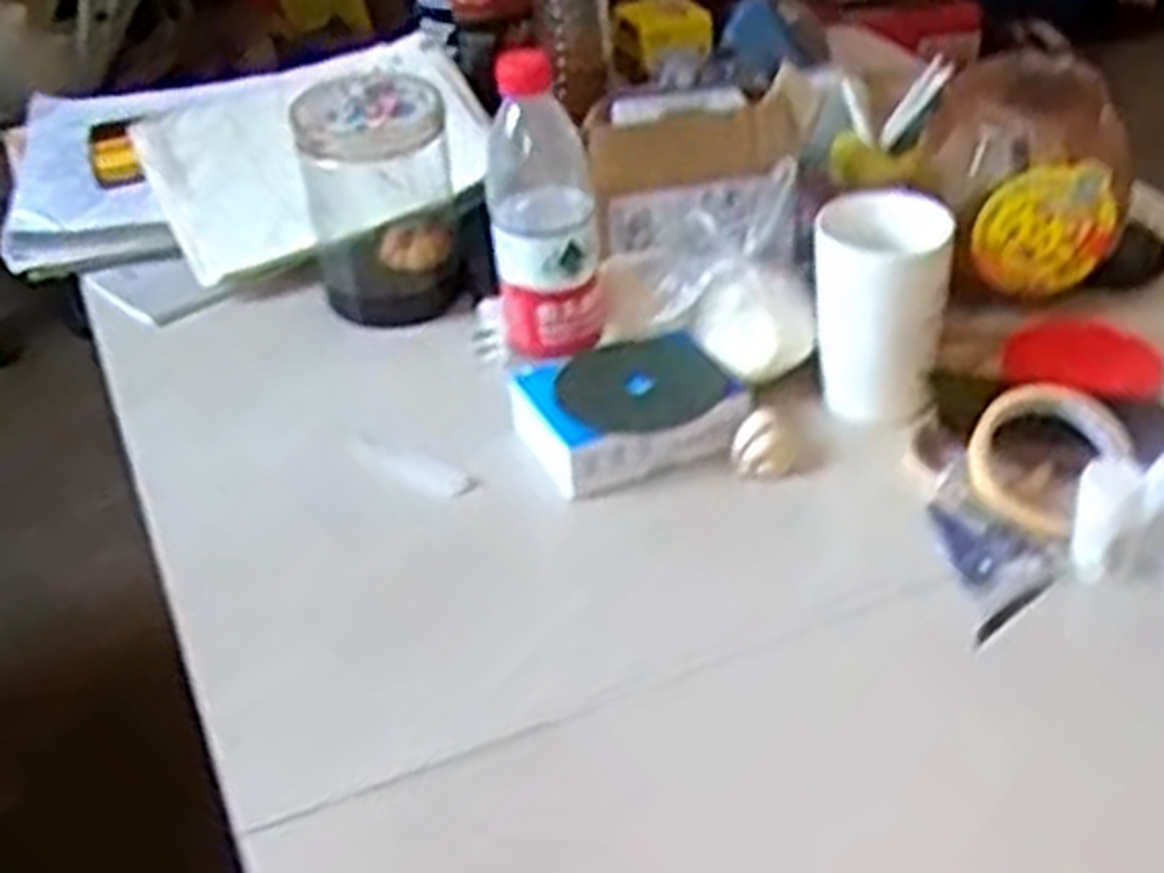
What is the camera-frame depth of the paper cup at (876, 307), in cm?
93.2
